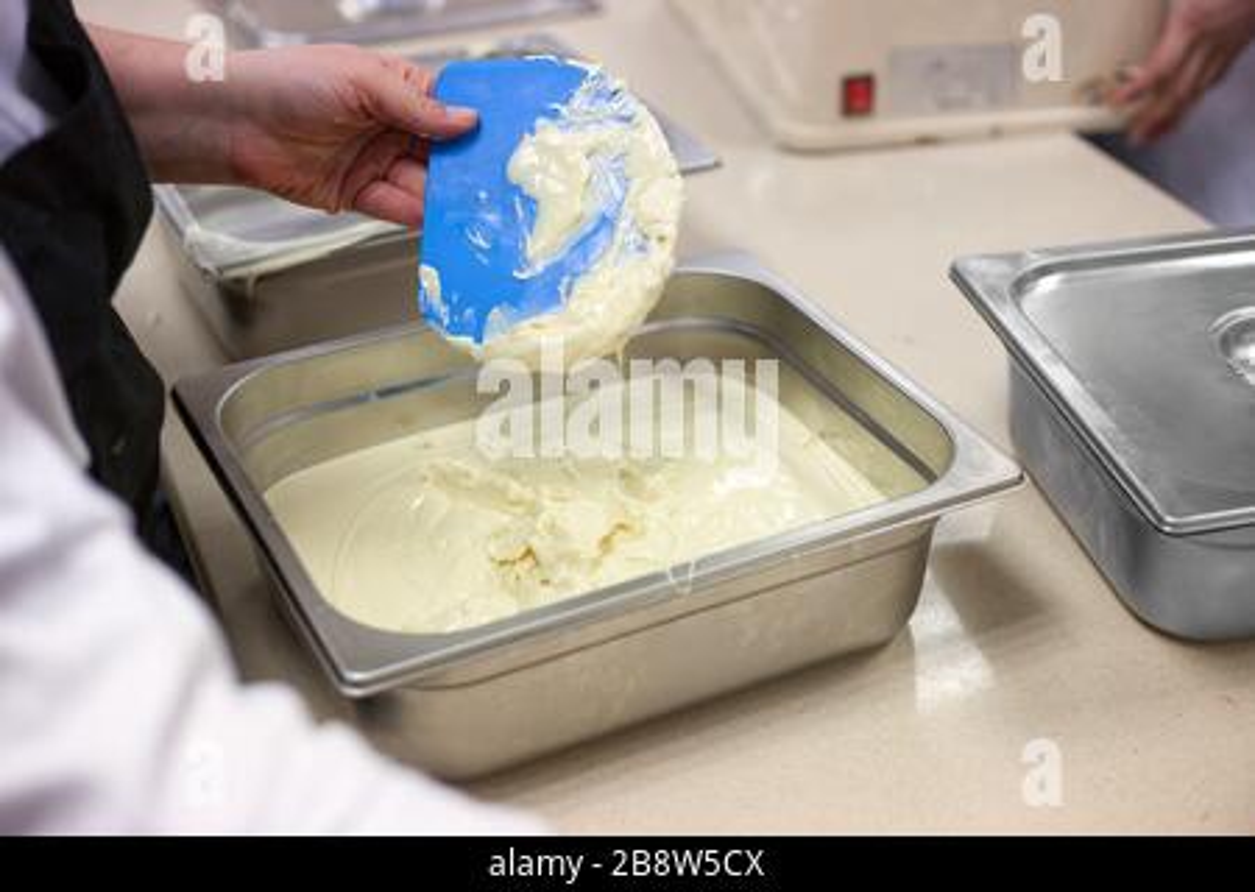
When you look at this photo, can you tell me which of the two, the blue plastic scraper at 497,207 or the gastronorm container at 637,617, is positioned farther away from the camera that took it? blue plastic scraper
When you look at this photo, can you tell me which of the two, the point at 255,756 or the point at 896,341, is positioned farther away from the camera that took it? point at 896,341
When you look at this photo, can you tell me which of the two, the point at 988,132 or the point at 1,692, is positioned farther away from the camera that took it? point at 988,132
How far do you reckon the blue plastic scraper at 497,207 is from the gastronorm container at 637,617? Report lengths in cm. 22
